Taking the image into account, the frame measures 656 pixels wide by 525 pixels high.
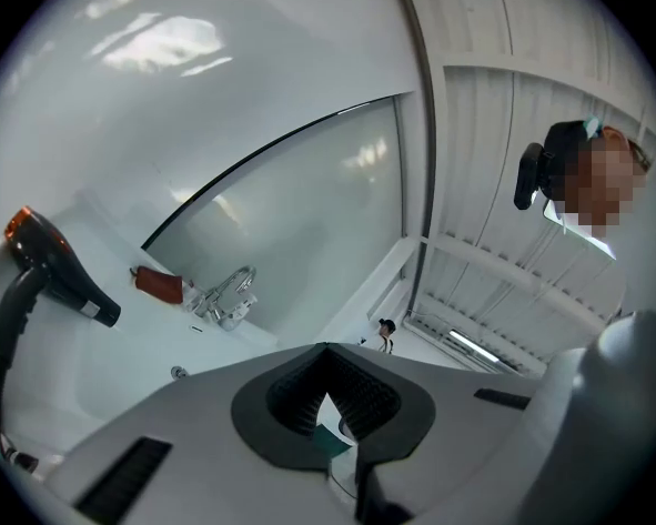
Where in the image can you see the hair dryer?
(56, 275)

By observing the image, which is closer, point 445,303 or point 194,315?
point 194,315

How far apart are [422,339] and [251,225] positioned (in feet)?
16.618

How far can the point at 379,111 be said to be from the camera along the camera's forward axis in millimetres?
1023

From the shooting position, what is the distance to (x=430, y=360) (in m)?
3.770

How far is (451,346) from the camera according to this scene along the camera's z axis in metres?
3.661

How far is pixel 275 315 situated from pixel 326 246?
25.01 inches

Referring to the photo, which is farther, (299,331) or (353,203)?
(299,331)

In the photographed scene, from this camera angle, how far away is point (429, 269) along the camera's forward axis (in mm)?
2813

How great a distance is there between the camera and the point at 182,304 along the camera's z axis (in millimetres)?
436

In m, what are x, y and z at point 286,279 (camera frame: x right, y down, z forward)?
(-0.273, 0.111, 1.092)

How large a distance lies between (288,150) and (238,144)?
34.5 centimetres

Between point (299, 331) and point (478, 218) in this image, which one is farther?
point (478, 218)

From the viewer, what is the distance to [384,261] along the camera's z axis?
2231mm

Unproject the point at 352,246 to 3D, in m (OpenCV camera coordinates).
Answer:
(0.223, -0.143, 1.515)

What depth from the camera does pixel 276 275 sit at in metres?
1.016

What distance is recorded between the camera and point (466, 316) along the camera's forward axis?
9.960 feet

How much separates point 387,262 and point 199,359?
86.62 inches
